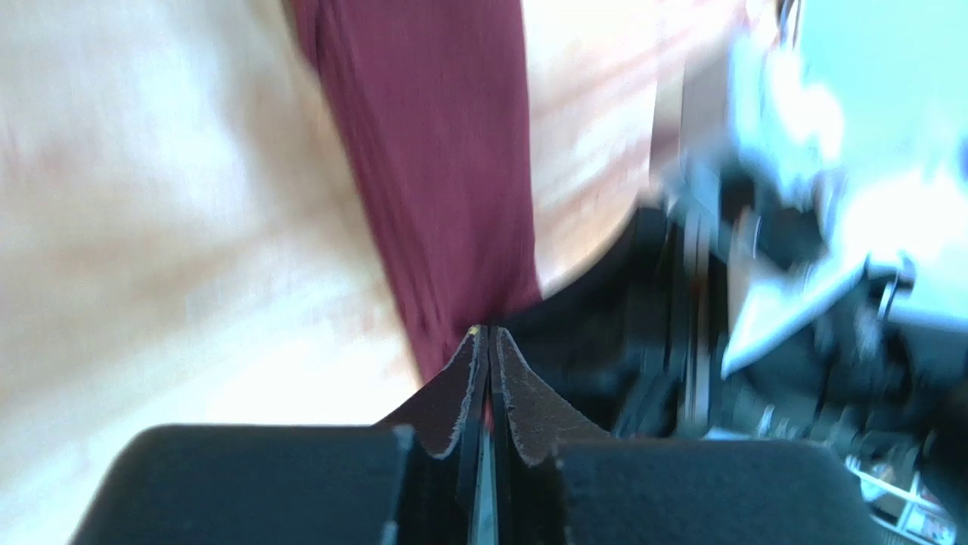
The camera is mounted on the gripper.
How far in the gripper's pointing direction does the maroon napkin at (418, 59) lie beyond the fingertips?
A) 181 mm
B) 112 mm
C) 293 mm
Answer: B)
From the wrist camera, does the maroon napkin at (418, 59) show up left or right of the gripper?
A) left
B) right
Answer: A)
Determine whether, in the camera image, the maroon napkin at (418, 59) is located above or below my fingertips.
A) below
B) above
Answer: B)
